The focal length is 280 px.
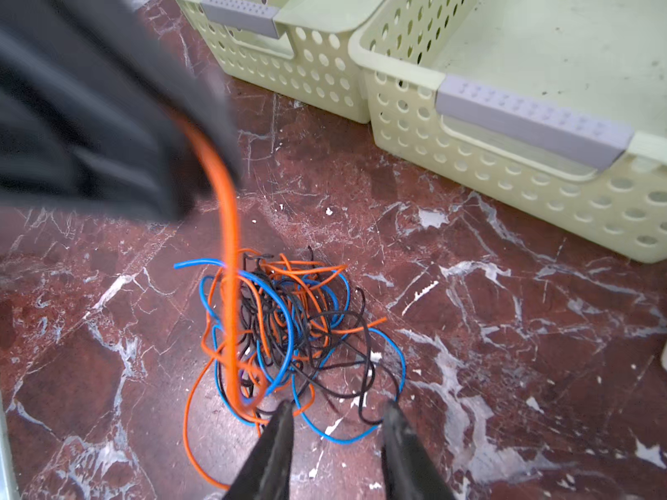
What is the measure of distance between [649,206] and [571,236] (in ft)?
0.16

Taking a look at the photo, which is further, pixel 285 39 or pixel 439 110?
pixel 285 39

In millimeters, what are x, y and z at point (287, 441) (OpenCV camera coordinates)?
(-14, 53, 83)

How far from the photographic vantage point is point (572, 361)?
0.507 feet

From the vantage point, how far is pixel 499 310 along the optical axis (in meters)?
0.17

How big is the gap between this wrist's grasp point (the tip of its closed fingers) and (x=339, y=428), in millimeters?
88

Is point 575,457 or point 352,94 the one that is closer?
point 575,457

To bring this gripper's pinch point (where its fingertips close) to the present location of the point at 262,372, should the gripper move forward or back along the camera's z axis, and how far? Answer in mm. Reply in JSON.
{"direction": "forward", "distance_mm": 79}

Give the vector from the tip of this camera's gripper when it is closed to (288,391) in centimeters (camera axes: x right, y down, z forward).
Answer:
(-3.0, 3.4, 8.7)

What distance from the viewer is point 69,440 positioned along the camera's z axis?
0.663 ft

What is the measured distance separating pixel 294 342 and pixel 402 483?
0.11 m

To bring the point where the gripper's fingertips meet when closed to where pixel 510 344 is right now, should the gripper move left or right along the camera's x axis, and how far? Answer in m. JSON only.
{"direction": "right", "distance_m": 0.103}

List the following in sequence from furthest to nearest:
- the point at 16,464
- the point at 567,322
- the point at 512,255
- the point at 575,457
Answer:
the point at 16,464, the point at 512,255, the point at 567,322, the point at 575,457

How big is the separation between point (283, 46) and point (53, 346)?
11.64 inches

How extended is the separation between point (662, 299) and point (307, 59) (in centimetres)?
26.8

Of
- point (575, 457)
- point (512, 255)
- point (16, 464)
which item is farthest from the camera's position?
point (16, 464)

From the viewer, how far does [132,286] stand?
0.24m

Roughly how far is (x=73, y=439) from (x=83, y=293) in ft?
0.36

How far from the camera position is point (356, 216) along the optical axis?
0.22m

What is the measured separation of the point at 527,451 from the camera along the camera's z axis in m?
0.14

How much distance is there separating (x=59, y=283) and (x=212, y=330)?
174 mm

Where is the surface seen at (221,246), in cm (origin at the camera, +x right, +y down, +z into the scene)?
(-9.4, -0.3, 23.6)

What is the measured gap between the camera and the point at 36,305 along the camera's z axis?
25.6 centimetres

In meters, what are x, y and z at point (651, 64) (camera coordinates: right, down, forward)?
(0.237, -0.129, 0.208)

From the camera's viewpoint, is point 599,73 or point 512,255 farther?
point 599,73

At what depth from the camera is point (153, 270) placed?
24.2cm

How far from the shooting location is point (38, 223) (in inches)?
11.75
